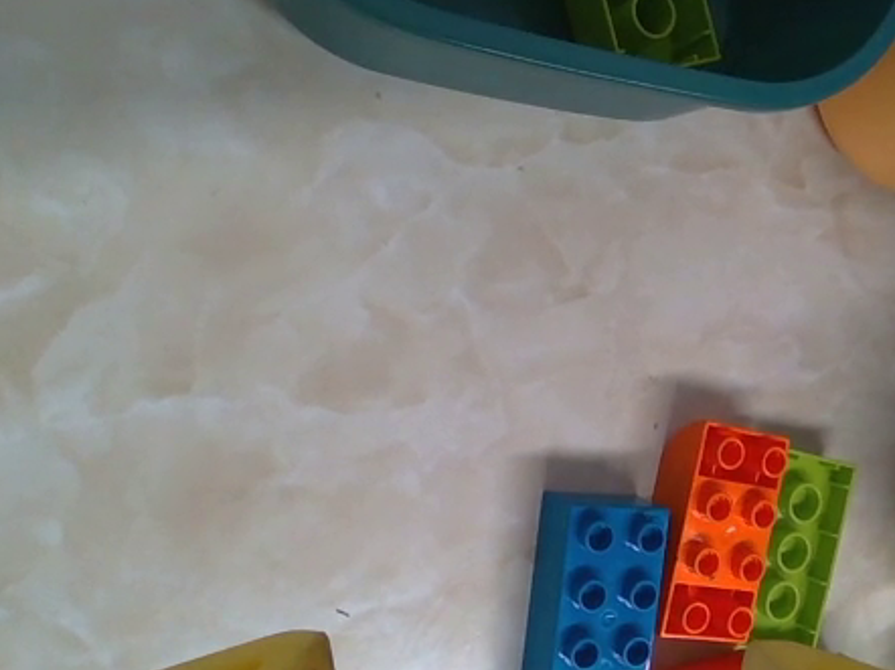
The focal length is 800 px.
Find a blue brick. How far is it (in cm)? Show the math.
Position in the image: (598, 612)
Opposite edges: (529, 607), (658, 622)
Size in the image = √((658 - 529)² + (622 - 607)²) = 130 px
Real size ≈ 3.7 cm
Distance from the camera = focal length · real size / size in the image = 800 · 3.7 / 130 = 22.8 cm
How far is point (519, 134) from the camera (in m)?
0.221
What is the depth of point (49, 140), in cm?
17.8
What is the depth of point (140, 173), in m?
0.186
